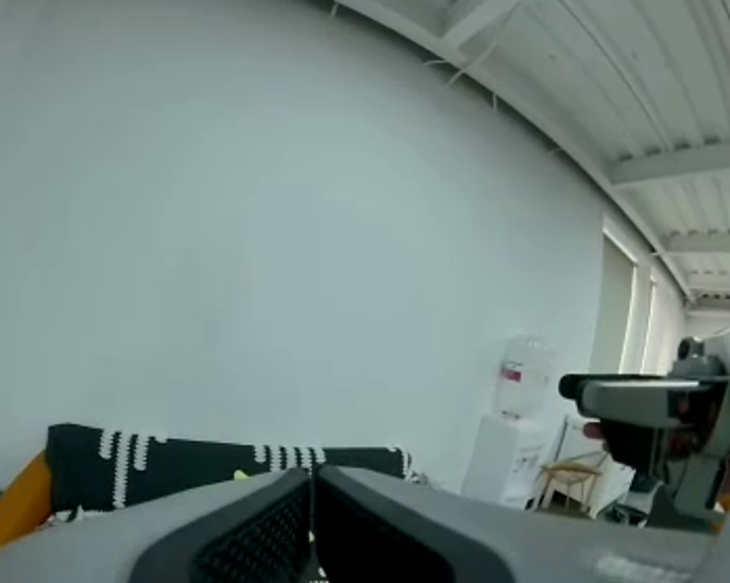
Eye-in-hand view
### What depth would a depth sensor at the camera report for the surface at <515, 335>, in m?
1.98

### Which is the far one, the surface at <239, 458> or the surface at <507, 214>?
surface at <507, 214>

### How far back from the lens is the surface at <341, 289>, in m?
1.37

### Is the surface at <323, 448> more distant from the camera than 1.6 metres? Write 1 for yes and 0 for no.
0

